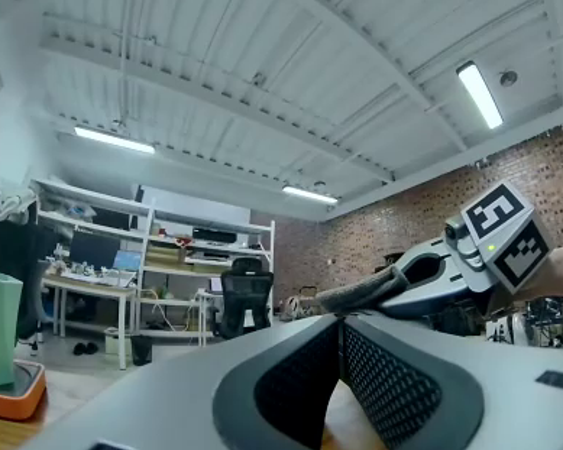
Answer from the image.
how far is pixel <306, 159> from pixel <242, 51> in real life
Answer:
2.35 metres
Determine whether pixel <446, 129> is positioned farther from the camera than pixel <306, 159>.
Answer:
No
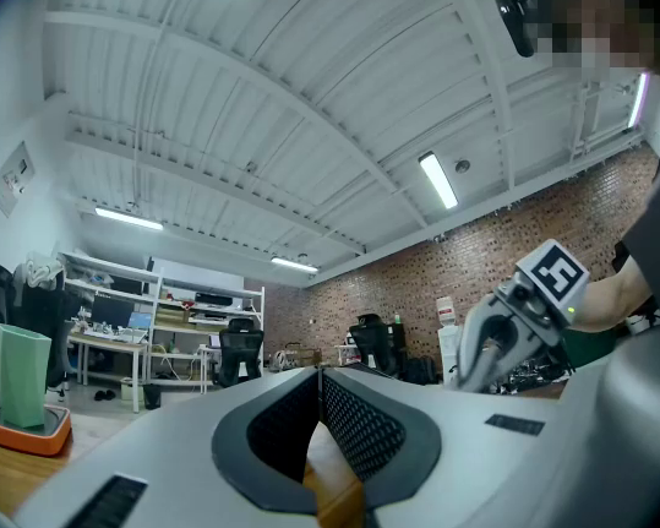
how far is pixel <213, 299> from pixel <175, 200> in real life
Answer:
2.03 metres
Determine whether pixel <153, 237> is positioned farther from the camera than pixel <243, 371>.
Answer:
Yes
